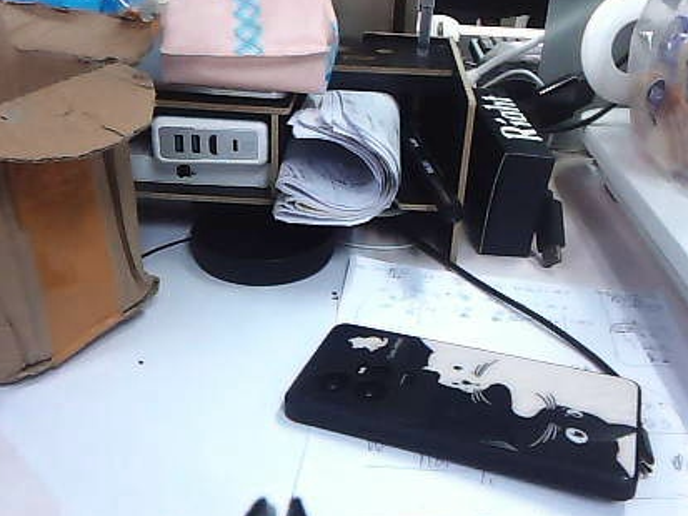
- Give the depth of the phone at 468,410 relative to the camera.
- Roughly 371 mm
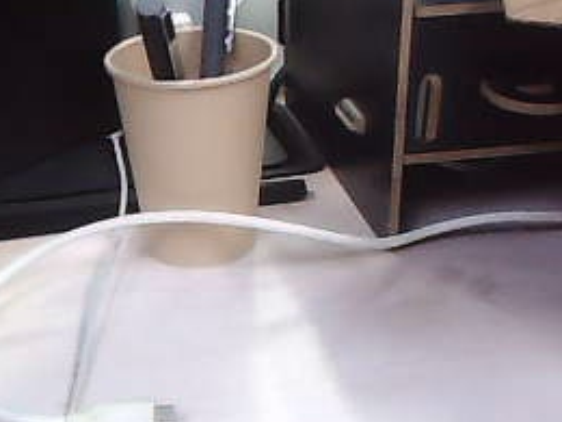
- Give the depth of the spot at pixel 78,66 relative to the camera.
- Roughly 451 mm
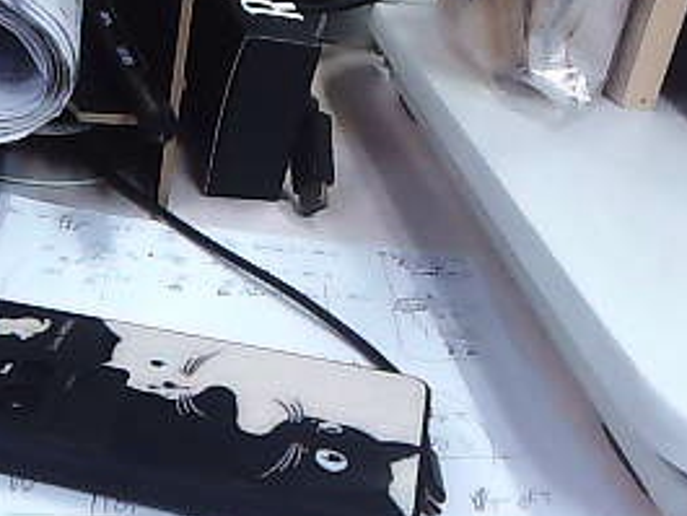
- Give the depth of the phone at 159,423 relative to the camera.
- Roughly 364 mm
